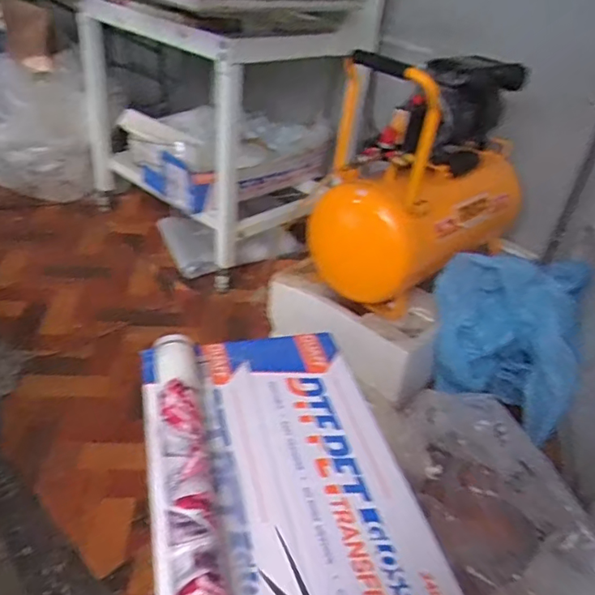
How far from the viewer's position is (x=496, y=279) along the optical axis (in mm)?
1302

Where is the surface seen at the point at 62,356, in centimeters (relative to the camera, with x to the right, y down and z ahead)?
(-64.4, 16.1, 146.7)

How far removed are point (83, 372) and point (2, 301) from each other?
38.5 centimetres

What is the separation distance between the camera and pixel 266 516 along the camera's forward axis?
610 mm

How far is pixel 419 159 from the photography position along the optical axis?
3.714ft

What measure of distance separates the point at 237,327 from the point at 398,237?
2.002ft

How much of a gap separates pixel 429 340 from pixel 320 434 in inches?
27.29

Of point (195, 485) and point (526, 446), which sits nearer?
point (195, 485)

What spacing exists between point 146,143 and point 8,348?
2.790 ft

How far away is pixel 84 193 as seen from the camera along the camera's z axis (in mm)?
2226

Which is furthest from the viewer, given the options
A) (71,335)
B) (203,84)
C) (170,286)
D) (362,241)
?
(203,84)

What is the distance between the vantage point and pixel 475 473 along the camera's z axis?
1.214m

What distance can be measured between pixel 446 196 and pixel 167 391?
0.953 meters

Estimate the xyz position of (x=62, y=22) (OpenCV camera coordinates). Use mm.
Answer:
(-933, -1091, 2125)

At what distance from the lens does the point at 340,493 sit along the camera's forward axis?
644 millimetres

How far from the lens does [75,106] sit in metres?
2.028

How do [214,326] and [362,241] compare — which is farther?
[214,326]

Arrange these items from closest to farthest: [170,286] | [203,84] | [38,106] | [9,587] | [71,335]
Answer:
[9,587]
[71,335]
[170,286]
[38,106]
[203,84]

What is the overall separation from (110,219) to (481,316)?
149.1 centimetres

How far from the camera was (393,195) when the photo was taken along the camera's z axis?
1241 millimetres

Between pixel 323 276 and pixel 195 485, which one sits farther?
pixel 323 276

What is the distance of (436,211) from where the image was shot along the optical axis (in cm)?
143.3

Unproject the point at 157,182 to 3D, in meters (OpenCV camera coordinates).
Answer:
(-0.500, -0.410, 1.918)
